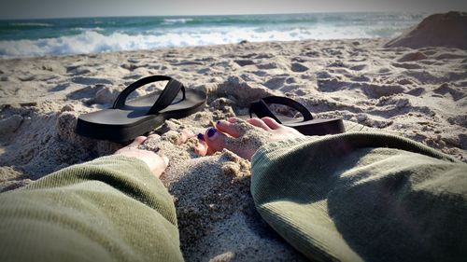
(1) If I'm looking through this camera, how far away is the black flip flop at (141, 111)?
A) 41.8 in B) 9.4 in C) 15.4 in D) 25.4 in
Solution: D)
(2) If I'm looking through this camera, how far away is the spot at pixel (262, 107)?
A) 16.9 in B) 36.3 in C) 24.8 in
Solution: C)
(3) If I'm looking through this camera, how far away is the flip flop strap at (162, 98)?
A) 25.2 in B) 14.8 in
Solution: A)
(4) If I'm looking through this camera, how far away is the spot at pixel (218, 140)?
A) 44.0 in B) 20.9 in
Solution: B)
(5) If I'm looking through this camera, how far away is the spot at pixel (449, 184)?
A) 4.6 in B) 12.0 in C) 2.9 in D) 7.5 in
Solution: B)
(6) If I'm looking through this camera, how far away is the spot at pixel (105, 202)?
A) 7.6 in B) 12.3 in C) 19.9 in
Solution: B)
